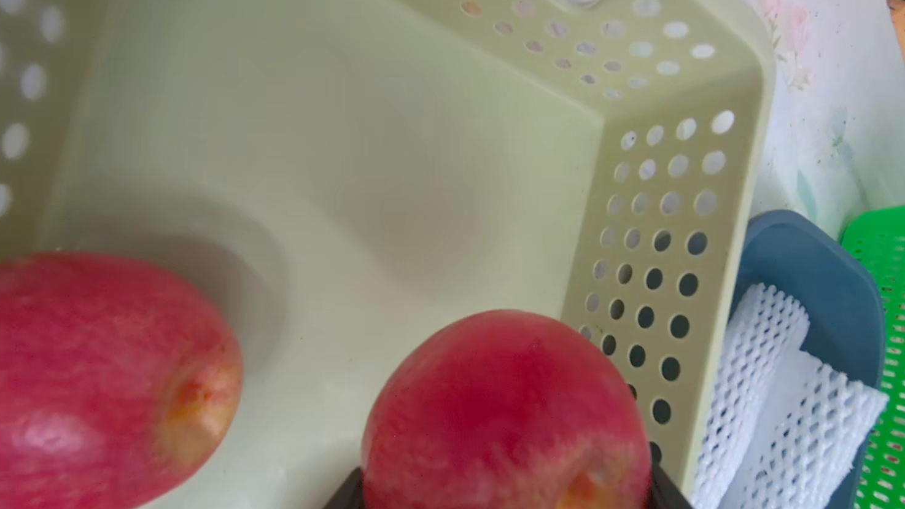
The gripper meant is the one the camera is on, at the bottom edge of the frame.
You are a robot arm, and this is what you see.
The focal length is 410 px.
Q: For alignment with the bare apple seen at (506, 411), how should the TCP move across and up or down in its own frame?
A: Just 0.1 cm to the left and 3.3 cm up.
